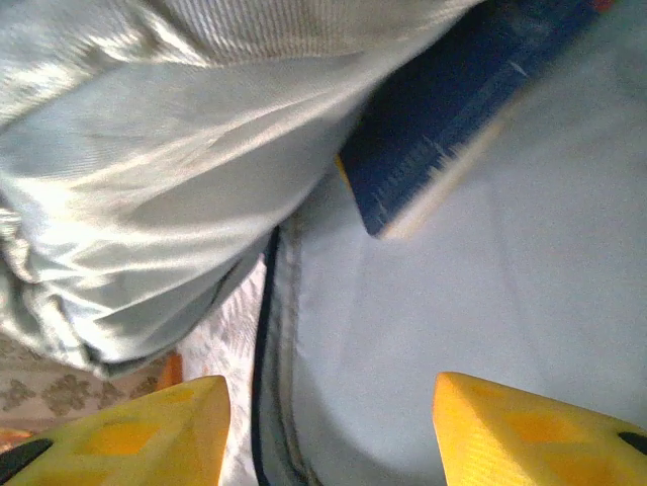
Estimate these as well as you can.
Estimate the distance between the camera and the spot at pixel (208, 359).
570mm.
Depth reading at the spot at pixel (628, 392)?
145mm.
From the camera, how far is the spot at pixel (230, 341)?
514mm.
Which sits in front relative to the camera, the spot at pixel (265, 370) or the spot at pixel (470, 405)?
The spot at pixel (470, 405).
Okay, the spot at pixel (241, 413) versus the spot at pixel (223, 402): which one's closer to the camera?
The spot at pixel (223, 402).
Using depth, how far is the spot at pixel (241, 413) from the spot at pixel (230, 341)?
99mm.
